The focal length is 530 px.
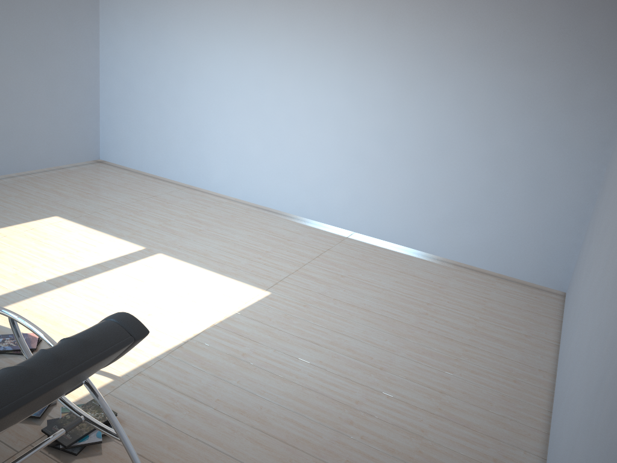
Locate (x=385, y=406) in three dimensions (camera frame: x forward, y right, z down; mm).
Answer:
(3287, 476, 1073)

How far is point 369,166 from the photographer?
5867 mm

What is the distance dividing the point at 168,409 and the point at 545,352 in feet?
9.48

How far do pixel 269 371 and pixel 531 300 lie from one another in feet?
9.44

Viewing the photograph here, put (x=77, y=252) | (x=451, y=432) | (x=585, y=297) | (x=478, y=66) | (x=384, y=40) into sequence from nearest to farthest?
(x=451, y=432)
(x=585, y=297)
(x=77, y=252)
(x=478, y=66)
(x=384, y=40)

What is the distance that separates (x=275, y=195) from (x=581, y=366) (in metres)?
4.35

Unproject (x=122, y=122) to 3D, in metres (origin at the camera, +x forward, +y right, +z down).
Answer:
(7.36, -2.57, -1.50)

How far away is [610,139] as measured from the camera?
15.7 ft

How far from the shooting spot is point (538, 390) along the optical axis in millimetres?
3658

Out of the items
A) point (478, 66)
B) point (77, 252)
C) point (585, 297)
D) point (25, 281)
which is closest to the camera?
point (585, 297)

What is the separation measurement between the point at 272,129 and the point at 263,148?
0.26m

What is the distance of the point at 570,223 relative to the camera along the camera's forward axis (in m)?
5.09

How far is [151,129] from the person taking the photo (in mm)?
7148

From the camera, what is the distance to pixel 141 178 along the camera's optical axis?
722 cm

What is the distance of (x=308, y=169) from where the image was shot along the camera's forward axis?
20.4 feet

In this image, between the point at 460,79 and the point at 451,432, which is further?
the point at 460,79

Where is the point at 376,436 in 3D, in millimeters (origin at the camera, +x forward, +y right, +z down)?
(3021, 387, 1157)

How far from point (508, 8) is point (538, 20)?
30 centimetres

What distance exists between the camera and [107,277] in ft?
14.5

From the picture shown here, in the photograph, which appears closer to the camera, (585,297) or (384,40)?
(585,297)

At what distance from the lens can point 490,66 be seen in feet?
16.6

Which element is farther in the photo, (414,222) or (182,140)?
(182,140)

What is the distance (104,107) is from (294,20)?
10.4 feet
